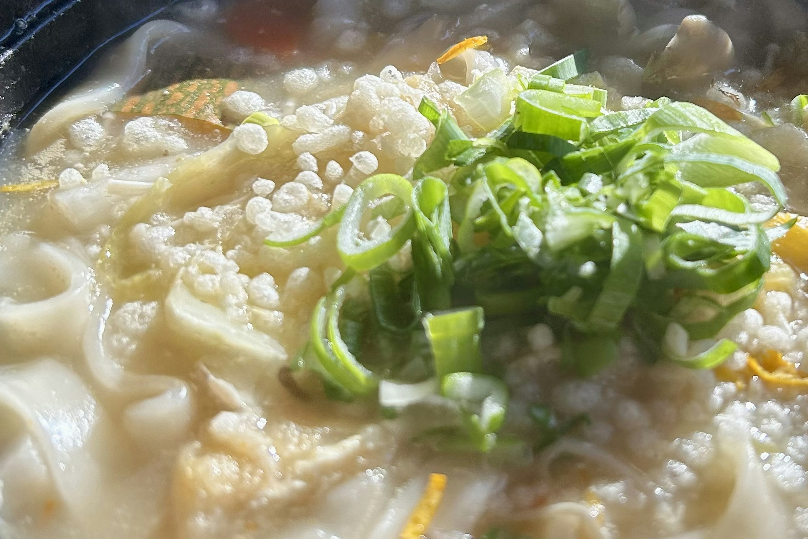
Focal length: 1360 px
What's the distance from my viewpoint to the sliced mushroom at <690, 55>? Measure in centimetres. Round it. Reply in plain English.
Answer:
The sliced mushroom at <690, 55> has a depth from the camera of 24 centimetres.
